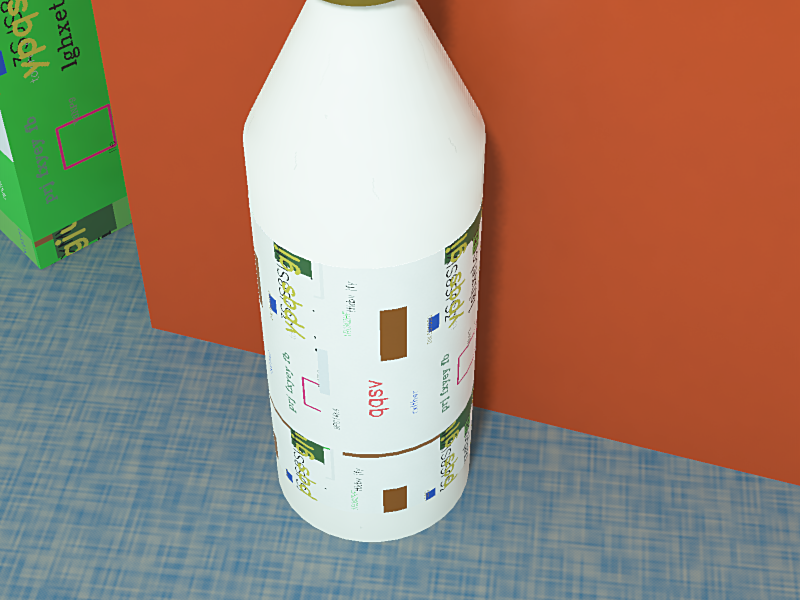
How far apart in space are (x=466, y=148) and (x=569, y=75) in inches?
1.70

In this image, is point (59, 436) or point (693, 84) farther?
point (59, 436)

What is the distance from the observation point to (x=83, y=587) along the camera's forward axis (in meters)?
0.427

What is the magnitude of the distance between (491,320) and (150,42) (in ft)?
0.455

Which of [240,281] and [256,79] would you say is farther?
[240,281]

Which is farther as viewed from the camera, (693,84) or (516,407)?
(516,407)

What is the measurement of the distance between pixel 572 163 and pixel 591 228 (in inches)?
0.94

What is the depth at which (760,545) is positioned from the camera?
43.8cm

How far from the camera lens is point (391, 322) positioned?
37.0 centimetres

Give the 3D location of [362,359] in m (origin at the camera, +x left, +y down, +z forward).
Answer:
(0.010, 0.016, 0.379)

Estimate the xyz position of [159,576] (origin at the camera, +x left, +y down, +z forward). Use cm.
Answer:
(7.5, 8.6, 43.0)

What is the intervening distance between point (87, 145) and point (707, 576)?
0.881 ft

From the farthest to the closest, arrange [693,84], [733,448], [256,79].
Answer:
1. [733,448]
2. [256,79]
3. [693,84]

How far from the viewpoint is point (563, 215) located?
0.408 meters

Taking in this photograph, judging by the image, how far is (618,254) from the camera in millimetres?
412

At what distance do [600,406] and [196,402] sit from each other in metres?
0.140

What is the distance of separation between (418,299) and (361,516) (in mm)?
93

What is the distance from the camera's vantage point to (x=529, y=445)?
46.7cm

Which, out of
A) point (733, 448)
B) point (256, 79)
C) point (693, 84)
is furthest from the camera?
point (733, 448)

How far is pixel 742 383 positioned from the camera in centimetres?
43.1

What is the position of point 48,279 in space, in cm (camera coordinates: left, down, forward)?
(13.4, -0.8, 52.6)

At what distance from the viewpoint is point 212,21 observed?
0.401 metres

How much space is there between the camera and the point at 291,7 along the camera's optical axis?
388 mm
